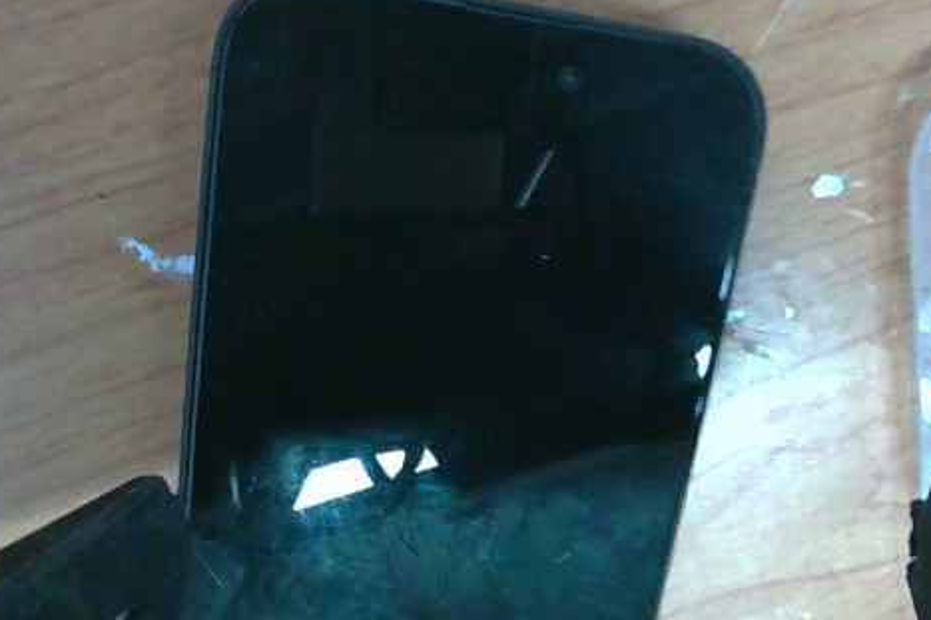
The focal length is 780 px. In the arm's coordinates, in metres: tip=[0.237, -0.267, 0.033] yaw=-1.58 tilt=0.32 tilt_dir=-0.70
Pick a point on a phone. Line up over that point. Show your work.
Phone: at (477, 202)
Where the gripper would land: (526, 464)
Error right in the picture ≈ -0.006 m
Error up in the picture ≈ 0.037 m
Picture right, in the arm's axes = (cos(yaw), sin(yaw)) = (cos(-1.58), sin(-1.58)) = (-0.009, -1.000)
Picture up, in the arm's axes = (-sin(yaw), cos(yaw)) = (1.000, -0.009)
Move = error right × picture right + error up × picture up = -0.006 × (-0.009, -1.000) + 0.037 × (1.000, -0.009) = (0.037, 0.006) m
Goal = tip + move = (0.237, -0.267) + (0.037, 0.006) = (0.274, -0.261) m
Distance to move = √(0.037² + 0.006²) = 0.037 m
Already lined up (within 0.02 m)? 0.037 ≥ 0.02, so no
